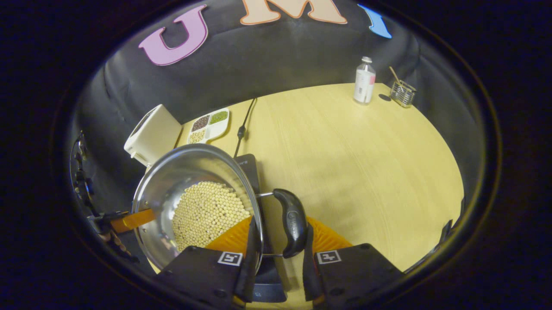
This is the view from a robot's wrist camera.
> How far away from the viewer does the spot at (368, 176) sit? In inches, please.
Its depth is about 9.4 inches.
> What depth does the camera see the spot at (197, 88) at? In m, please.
Roughly 0.368 meters from the viewpoint.
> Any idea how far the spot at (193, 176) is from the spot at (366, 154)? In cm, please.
That's roughly 36.4 centimeters.
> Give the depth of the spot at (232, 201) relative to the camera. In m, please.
Estimated at 0.194 meters.
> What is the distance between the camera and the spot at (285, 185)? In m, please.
It's roughly 0.269 meters from the lens.
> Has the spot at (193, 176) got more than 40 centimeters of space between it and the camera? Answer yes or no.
no
